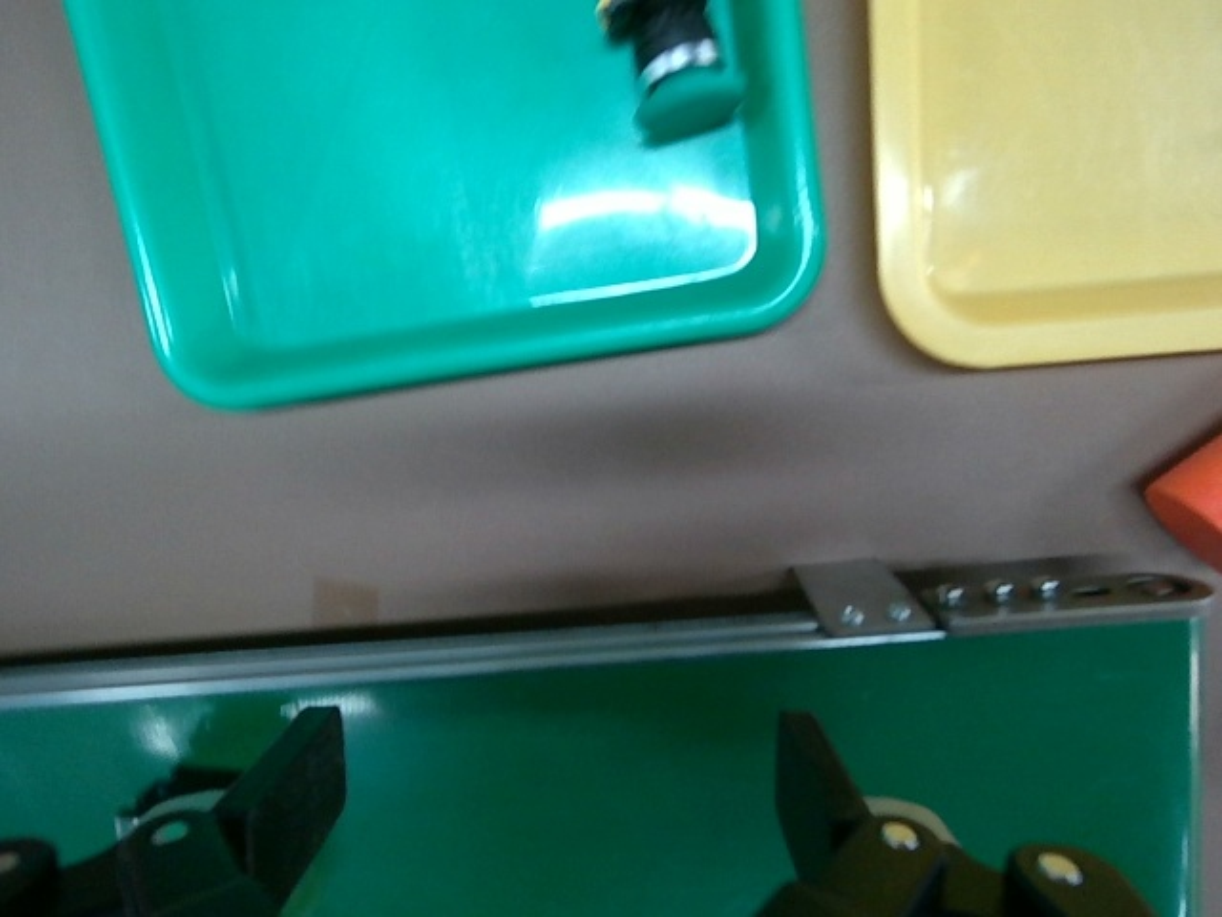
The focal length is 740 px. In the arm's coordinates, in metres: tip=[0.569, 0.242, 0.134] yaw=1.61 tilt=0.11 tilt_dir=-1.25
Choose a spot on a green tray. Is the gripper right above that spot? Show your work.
Green tray: at (375, 195)
Where the gripper would land: (623, 556)
Error right in the image ≈ -0.094 m
Error up in the image ≈ 0.145 m
Image right, in the arm's axes = (cos(yaw), sin(yaw)) = (cos(1.61), sin(1.61)) = (-0.039, 0.999)
Image up, in the arm's axes = (-sin(yaw), cos(yaw)) = (-0.999, -0.039)
Move = error right × image right + error up × image up = -0.094 × (-0.039, 0.999) + 0.145 × (-0.999, -0.039) = (-0.141, -0.100) m
Goal = tip + move = (0.569, 0.242) + (-0.141, -0.100) = (0.428, 0.142) m
Length of the move = √((-0.141)² + (-0.100)²) = 0.173 m
Lined up (within 0.02 m)? 0.173 ≥ 0.02, so no
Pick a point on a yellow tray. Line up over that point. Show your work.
Yellow tray: at (1051, 128)
Where the gripper would land: (623, 556)
Error right in the image ≈ 0.153 m
Error up in the image ≈ 0.158 m
Image right, in the arm's axes = (cos(yaw), sin(yaw)) = (cos(1.61), sin(1.61)) = (-0.039, 0.999)
Image up, in the arm's axes = (-sin(yaw), cos(yaw)) = (-0.999, -0.039)
Move = error right × image right + error up × image up = 0.153 × (-0.039, 0.999) + 0.158 × (-0.999, -0.039) = (-0.164, 0.147) m
Goal = tip + move = (0.569, 0.242) + (-0.164, 0.147) = (0.405, 0.389) m
Length of the move = √((-0.164)² + 0.147²) = 0.220 m
Lined up already (within 0.02 m)? 0.220 ≥ 0.02, so no
